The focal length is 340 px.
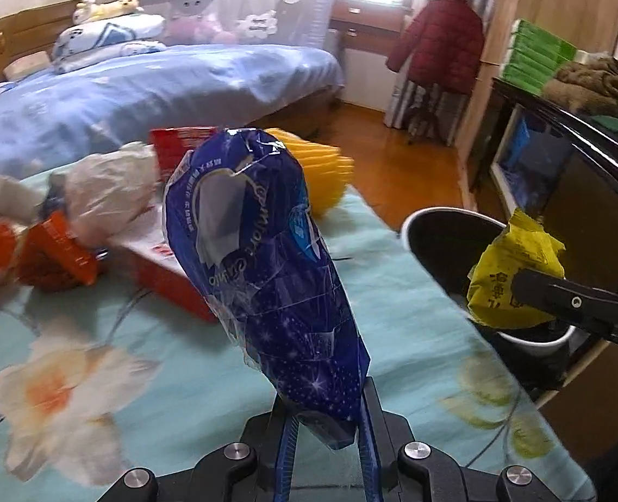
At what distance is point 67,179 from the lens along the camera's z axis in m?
0.176

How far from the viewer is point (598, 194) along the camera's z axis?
391mm

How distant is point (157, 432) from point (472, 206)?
4.577 feet

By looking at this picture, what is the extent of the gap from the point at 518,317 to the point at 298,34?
197.2 centimetres

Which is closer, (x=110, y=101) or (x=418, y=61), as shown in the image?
(x=110, y=101)

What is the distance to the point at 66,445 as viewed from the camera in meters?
0.111

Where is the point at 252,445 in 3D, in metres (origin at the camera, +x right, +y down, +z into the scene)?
(-0.016, 0.051, 0.078)

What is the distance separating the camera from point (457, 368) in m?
0.175

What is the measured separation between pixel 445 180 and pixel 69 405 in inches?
73.33

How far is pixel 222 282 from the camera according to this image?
0.293 feet

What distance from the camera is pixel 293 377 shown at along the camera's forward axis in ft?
0.303

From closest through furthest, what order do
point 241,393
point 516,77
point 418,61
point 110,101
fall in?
point 241,393, point 110,101, point 516,77, point 418,61

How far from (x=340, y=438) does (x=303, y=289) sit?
54 millimetres

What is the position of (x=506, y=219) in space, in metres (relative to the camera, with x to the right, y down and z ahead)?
(0.558, -0.110, 0.843)

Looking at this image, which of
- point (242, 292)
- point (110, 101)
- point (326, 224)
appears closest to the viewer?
point (242, 292)

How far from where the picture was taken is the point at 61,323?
0.166 meters

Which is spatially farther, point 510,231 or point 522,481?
point 510,231

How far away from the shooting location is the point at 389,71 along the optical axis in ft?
7.517

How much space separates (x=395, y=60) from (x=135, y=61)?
4.810ft

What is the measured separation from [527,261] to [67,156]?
0.587 metres

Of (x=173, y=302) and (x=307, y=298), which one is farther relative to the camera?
(x=173, y=302)

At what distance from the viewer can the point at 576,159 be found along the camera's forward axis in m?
0.477

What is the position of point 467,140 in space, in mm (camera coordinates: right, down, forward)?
(883, -661, 1707)
